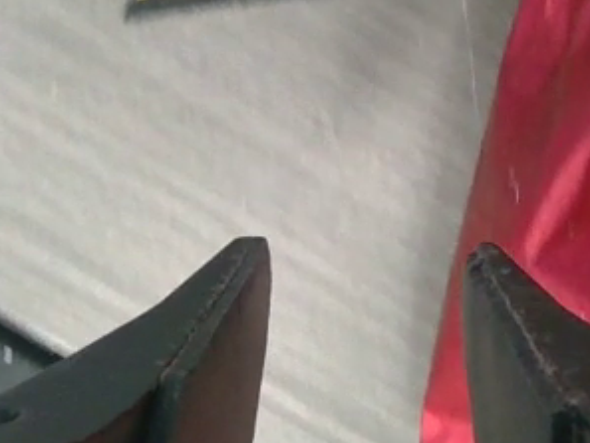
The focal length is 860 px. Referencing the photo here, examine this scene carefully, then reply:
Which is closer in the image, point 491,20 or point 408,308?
point 491,20

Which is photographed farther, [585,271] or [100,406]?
[585,271]

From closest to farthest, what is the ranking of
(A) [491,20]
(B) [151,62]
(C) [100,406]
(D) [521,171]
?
(C) [100,406], (D) [521,171], (A) [491,20], (B) [151,62]

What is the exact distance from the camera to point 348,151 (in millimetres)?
260

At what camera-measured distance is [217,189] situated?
0.896 feet

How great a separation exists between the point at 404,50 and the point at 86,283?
0.433 ft

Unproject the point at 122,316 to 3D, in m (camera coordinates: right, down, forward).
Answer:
(-0.057, 0.031, 0.298)

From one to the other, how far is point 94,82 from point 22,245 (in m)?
0.064

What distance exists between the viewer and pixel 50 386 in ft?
0.293

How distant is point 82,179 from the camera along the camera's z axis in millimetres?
281

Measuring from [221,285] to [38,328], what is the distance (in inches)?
7.95

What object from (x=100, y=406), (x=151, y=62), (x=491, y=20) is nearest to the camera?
(x=100, y=406)

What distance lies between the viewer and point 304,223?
272 mm

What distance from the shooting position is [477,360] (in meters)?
0.119

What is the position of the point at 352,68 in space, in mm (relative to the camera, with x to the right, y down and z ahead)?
(17, -45, 250)

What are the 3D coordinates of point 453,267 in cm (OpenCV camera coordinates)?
(4.8, 1.3, 25.5)

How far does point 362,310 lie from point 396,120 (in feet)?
0.212

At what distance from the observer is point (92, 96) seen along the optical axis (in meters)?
0.270

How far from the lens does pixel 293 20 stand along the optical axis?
24.8 centimetres

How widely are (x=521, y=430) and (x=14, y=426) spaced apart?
47 mm

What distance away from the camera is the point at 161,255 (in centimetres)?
28.6

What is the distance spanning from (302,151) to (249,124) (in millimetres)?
18

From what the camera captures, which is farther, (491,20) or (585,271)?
(491,20)
